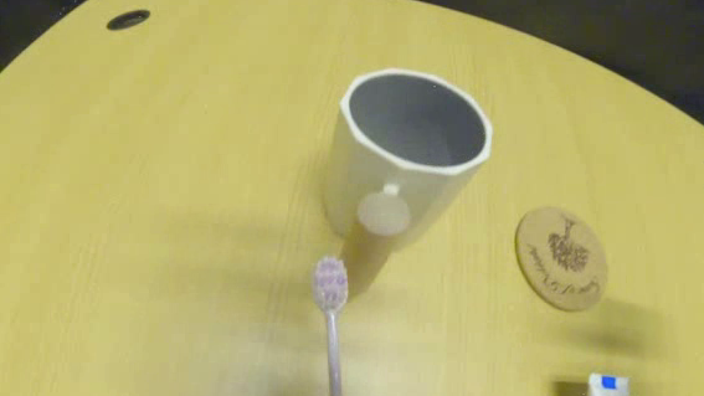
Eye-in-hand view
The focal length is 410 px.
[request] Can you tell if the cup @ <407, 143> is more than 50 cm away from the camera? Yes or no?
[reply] no
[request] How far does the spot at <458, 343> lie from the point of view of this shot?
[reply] Its depth is about 22.5 cm.
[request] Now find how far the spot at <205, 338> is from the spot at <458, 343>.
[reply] Somewhere around 15.7 cm.
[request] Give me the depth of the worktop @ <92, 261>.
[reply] About 22.0 cm from the camera.
